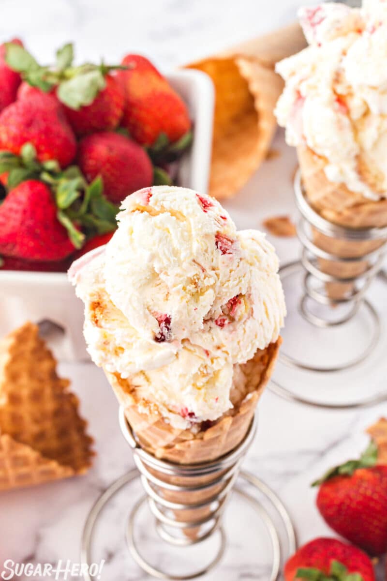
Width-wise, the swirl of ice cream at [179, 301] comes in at 3 in.
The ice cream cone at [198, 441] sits 14 in from the camera.
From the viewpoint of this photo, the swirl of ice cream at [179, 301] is 13 in away.
